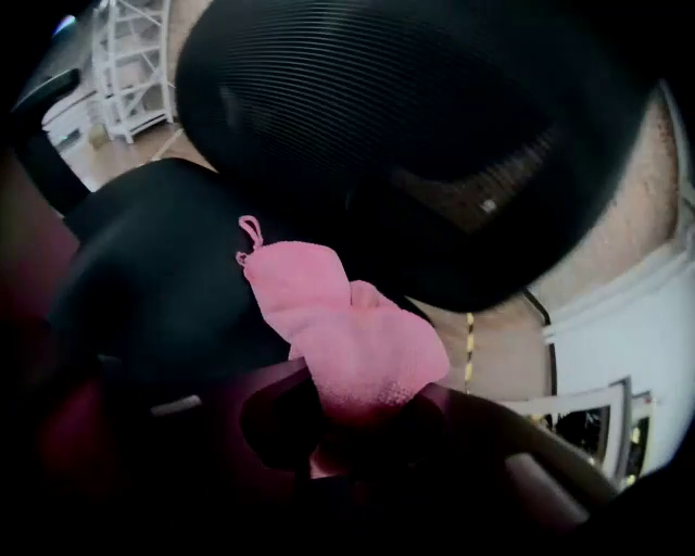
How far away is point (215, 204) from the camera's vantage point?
14.2cm

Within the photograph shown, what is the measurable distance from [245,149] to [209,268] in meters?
0.13

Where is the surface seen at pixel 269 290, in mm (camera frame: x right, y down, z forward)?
(-60, 13, 116)

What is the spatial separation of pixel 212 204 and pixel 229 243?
0.209 feet

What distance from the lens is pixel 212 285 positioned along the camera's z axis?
0.11 m

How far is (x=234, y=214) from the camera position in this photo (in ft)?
0.48

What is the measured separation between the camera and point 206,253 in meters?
0.12

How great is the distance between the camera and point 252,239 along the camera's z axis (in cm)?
14.0

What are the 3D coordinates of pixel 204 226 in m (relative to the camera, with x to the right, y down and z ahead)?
(-0.142, -0.046, 0.126)

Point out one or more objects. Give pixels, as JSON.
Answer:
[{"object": "cloth", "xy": [341, 326]}, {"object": "dark seat", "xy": [152, 270]}]

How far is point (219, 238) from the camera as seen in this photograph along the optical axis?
5.01 inches

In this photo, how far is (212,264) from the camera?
11.4 cm

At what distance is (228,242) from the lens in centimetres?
12.9
